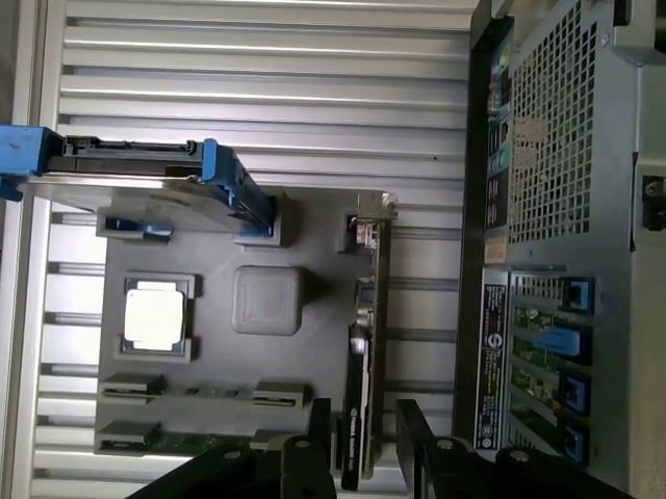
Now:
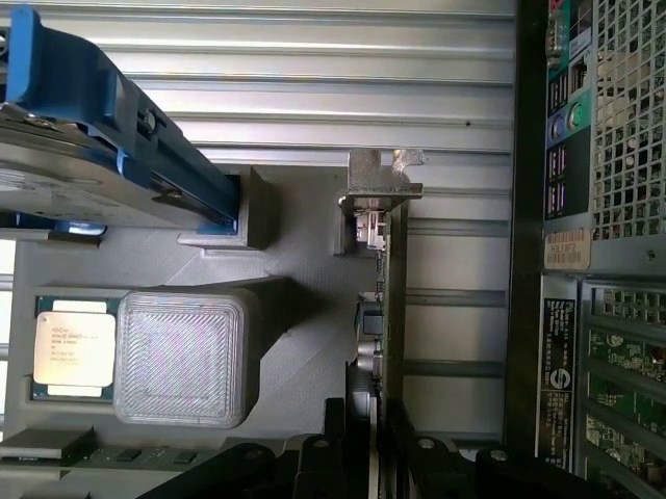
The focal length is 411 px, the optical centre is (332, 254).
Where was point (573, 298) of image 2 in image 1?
[505, 284]
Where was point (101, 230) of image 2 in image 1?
[169, 231]
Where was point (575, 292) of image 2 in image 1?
[507, 280]
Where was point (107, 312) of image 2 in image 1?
[176, 290]
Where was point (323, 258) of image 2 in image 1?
[330, 254]
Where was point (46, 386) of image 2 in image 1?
[132, 342]
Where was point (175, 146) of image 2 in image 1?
[249, 185]
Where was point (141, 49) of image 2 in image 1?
[197, 100]
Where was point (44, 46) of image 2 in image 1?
[217, 155]
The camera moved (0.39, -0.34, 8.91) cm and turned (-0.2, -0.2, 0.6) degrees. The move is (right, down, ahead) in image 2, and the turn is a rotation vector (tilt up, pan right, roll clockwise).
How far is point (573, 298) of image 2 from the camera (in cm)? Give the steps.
Same point in image 1: (505, 284)
Lens distortion: small
With the camera's turn undone = (505, 284) rotated by (0.2, 0.2, -0.6) degrees = (507, 281)
Shift in x = 507 - 573 = -66 px
Pixels from centre = 507 - 332 = 175 px
Depth = (focal length * move right - pixels from centre * move ahead) / shift = (411 * 0.39 - 175 * 8.91) / (-66) = (160.29 - 1559.25) / (-66) = -1398.96 / (-66) = 21.2 cm
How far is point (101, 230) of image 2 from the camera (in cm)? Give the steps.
Same point in image 1: (169, 231)
Lens distortion: small
With the camera's turn undone = (169, 231) rotated by (0.2, 0.2, -0.6) degrees = (170, 231)
Shift in x = 170 - 101 = 69 px
Pixels from centre = 170 - 332 = -162 px
Depth = (focal length * move right - pixels from centre * move ahead) / shift = (411 * 0.39 - (-162) * 8.91) / 69 = (160.29 - (-1443.42)) / 69 = 1603.71 / 69 = 23.2 cm
